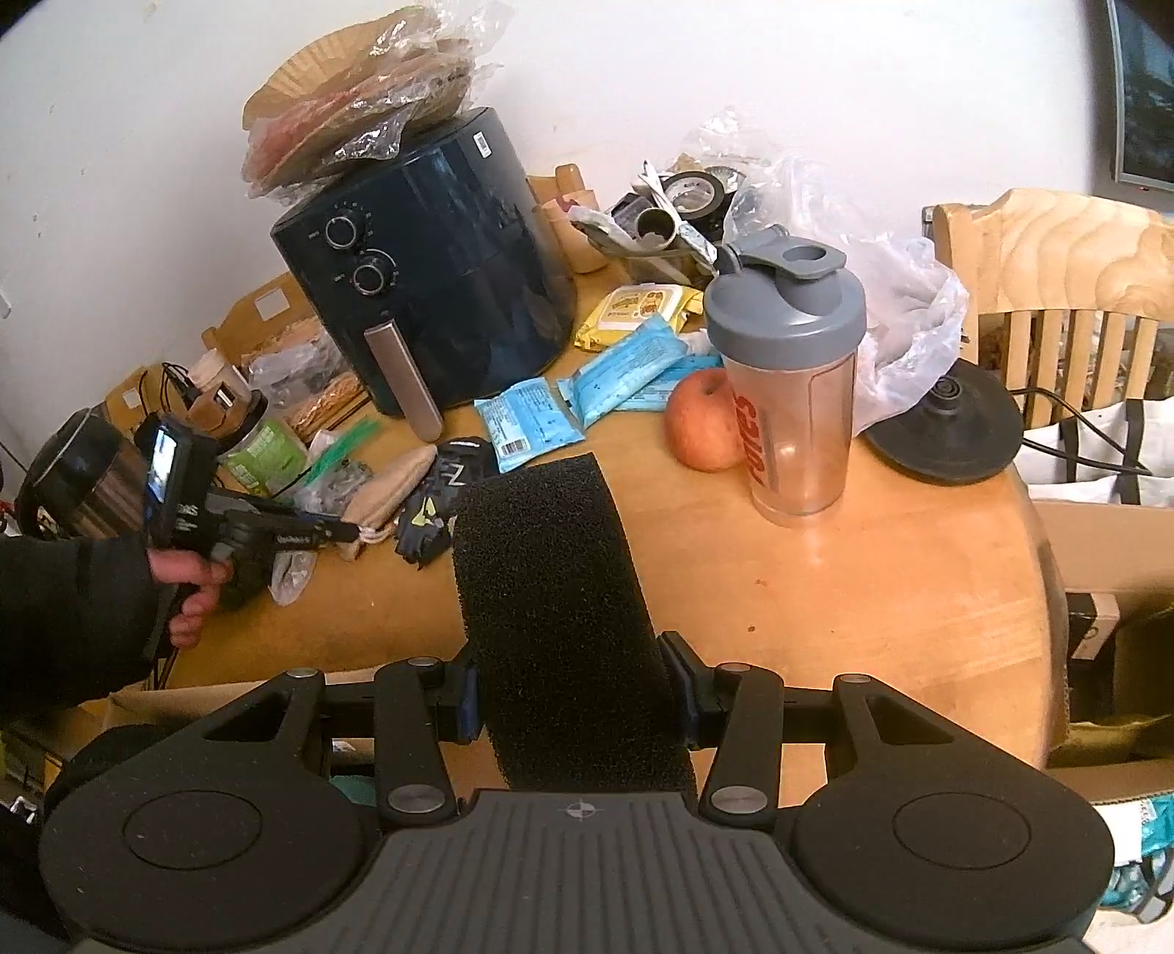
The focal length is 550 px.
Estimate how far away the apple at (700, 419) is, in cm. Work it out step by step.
True size ≈ 7.7 cm
Edge pixels: (692, 373), (709, 471)
Apparent size = √((709 − 692)² + (471 − 373)²) = 99 px
Distance = focal length × true size / apparent size = 550 × 7.7 / 99 = 42.8 cm
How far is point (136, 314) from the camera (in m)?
0.903
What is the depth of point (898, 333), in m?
0.352
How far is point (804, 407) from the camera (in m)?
0.286
